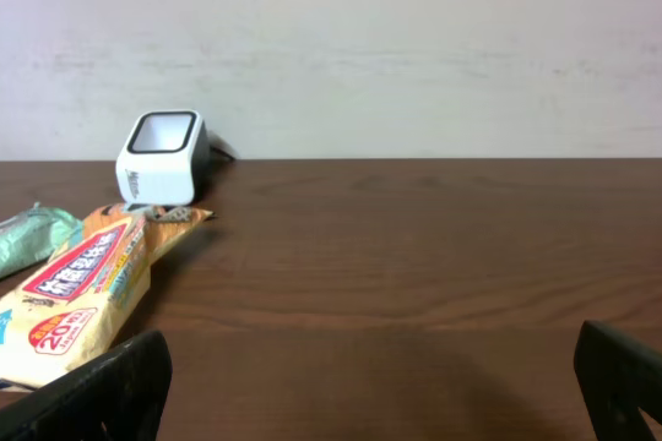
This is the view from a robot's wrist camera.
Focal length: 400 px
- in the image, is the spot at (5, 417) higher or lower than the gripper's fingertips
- lower
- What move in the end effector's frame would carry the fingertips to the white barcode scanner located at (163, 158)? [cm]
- left: 23.6 centimeters, then down: 5.6 centimeters, then forward: 37.2 centimeters
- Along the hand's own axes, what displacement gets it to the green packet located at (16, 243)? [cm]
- left: 32.9 centimeters, then down: 10.3 centimeters, then forward: 25.3 centimeters
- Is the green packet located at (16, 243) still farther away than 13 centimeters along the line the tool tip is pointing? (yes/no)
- yes
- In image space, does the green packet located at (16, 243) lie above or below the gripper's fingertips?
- above
